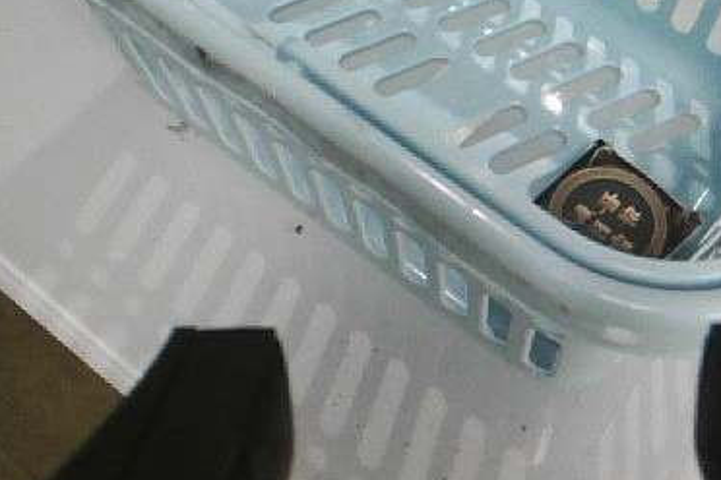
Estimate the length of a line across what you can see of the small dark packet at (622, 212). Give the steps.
True size ≈ 5.2 cm
Edge pixels: (568, 171), (671, 250)
Size in the image = √((671 − 568)² + (250 − 171)²) = 130 px
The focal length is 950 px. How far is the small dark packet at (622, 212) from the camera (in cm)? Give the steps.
Distance = focal length × true size ÷ size in the image = 950 × 5.2 ÷ 130 = 38.0 cm
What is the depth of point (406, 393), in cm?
38.2
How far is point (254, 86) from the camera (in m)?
0.234
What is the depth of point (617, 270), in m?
0.211
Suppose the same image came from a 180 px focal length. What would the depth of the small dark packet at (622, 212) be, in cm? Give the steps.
Distance = focal length × true size ÷ size in the image = 180 × 5.2 ÷ 130 = 7.2 cm
